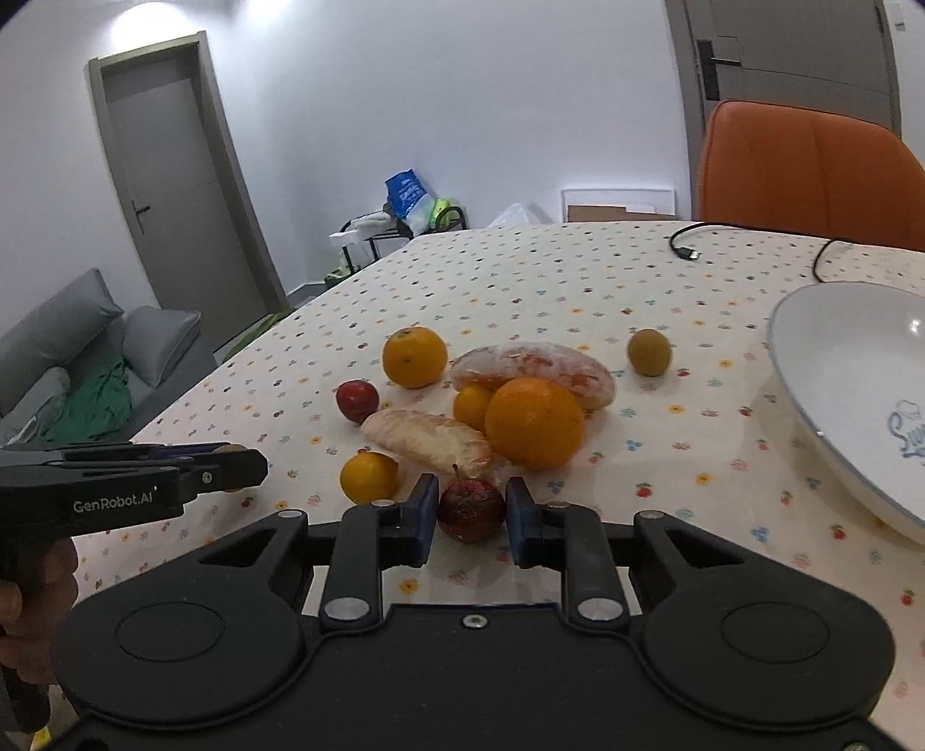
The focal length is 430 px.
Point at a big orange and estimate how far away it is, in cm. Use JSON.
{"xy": [535, 420], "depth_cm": 16.9}
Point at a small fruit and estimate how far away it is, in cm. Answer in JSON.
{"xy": [412, 353], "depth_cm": 24.8}
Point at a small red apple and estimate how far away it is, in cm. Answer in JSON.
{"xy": [358, 397], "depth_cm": 23.8}
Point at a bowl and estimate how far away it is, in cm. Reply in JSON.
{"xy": [846, 342], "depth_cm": 18.3}
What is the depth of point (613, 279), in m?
0.336
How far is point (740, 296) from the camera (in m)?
0.276
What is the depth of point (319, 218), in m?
2.325
